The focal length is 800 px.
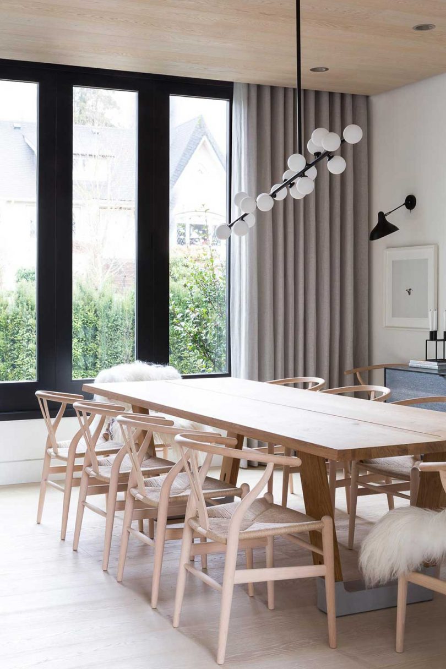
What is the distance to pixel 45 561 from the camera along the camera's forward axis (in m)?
3.66

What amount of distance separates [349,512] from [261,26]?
8.69ft

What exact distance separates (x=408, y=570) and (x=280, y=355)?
3.38 m

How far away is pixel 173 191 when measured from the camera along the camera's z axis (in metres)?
5.80

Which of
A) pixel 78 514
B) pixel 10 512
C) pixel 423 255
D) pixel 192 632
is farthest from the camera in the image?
pixel 423 255

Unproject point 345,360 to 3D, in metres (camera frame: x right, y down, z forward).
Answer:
(0.93, 0.20, 6.09)

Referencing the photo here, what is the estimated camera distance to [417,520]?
102 inches

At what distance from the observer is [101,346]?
555 cm

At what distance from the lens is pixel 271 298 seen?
19.2 feet

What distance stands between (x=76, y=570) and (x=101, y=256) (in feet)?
8.45

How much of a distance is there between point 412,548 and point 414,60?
140 inches

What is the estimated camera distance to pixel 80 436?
3914mm

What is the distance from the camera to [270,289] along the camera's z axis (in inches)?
230

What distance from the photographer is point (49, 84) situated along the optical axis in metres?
5.35

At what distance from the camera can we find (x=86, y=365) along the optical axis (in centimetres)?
551

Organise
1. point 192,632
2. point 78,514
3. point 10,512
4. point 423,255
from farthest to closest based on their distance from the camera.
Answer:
point 423,255, point 10,512, point 78,514, point 192,632

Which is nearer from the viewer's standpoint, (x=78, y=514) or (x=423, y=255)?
(x=78, y=514)

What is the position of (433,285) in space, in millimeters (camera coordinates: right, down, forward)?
(1457, -339, 5551)

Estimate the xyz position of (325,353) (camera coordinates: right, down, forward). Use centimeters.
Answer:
(76, 14, 598)

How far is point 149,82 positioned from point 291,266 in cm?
165

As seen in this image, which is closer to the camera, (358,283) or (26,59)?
(26,59)

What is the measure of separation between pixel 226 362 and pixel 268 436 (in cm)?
309

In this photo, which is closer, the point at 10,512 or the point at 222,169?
the point at 10,512
